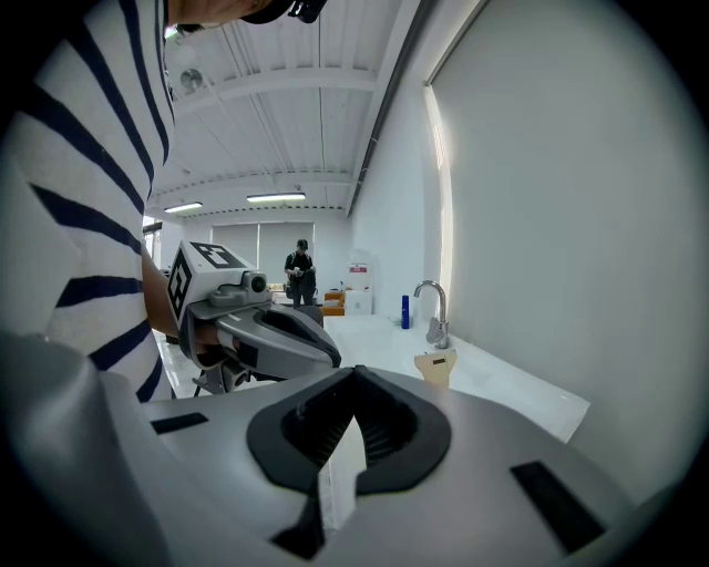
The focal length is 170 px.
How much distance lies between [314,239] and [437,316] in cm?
428.4

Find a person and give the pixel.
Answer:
(298,272)

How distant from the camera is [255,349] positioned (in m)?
0.109

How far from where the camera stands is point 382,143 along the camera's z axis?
156.9 cm

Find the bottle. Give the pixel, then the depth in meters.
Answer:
(406, 313), 0.873 meters

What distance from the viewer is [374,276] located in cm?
187.6

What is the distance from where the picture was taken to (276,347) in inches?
4.33

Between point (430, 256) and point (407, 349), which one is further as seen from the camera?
point (430, 256)

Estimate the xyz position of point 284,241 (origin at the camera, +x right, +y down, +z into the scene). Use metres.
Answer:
(-2.075, -1.226, 4.536)

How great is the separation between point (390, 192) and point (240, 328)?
159.8 centimetres

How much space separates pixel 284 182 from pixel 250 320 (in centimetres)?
335.5

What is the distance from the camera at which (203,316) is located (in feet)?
0.340

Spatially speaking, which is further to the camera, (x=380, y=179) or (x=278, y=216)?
(x=278, y=216)

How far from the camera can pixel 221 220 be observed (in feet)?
13.191

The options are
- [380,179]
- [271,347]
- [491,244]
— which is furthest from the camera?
[380,179]

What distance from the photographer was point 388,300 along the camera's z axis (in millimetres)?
1439

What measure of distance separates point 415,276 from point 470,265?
0.314 meters

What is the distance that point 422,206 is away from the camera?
85.0 centimetres

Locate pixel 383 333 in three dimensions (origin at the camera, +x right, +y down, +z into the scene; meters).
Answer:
(0.140, 0.249, 0.813)
